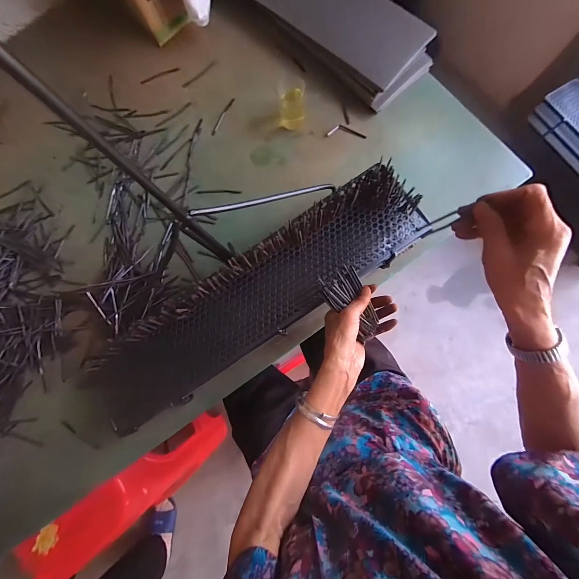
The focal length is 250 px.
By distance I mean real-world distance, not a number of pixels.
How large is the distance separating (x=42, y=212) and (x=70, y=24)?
56.7 centimetres

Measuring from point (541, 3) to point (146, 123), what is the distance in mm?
1945

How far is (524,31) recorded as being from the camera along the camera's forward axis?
1.32m

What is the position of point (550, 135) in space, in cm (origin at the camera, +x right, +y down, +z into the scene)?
(86.3, -50.8, 83.2)

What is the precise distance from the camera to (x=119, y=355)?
0.42 m

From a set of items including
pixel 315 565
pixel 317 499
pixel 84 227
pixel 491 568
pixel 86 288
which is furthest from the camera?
pixel 84 227

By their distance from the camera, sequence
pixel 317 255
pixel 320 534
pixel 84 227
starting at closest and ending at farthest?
pixel 320 534 < pixel 317 255 < pixel 84 227

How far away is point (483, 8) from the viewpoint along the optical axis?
1.44m

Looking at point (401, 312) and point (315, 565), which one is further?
point (401, 312)

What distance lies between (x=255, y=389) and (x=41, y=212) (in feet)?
2.03

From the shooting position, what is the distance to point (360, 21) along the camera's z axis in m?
0.56

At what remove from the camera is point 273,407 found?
547 mm

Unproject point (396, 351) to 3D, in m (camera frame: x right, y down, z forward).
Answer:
(0.437, 0.253, 1.031)

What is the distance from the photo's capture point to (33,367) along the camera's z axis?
506mm

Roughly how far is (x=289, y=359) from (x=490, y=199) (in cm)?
94.9

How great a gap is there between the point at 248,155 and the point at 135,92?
1.059 ft

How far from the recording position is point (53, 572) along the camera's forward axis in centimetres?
57.0

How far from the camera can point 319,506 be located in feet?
1.02

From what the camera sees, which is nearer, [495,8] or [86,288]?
[86,288]

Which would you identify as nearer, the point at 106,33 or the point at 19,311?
the point at 19,311

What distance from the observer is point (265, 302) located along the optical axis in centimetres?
41.1

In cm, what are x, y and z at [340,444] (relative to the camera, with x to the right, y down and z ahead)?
(7.8, 23.4, 38.2)

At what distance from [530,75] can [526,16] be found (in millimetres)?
277
